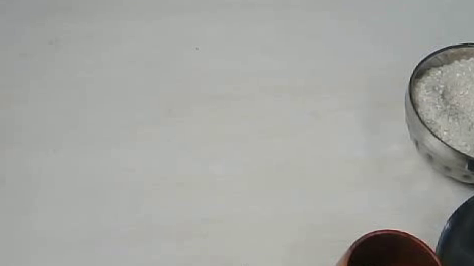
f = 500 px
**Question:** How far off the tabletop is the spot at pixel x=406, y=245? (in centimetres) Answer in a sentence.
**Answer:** Measured up from the tabletop, the spot at pixel x=406, y=245 is at 6.8 cm.

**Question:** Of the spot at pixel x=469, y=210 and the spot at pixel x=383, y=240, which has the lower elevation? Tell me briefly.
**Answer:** The one that's lower is the spot at pixel x=469, y=210.

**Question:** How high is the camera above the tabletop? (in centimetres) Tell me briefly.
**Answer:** The lens's height over the tabletop is 37.5 cm.

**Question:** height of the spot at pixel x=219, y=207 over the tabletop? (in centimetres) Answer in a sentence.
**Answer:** Relative to the tabletop, the height of the spot at pixel x=219, y=207 is 0.0 cm.

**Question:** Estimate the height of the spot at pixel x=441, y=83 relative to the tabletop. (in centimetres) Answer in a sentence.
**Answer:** Measured up from the tabletop, the spot at pixel x=441, y=83 is at 5.3 cm.

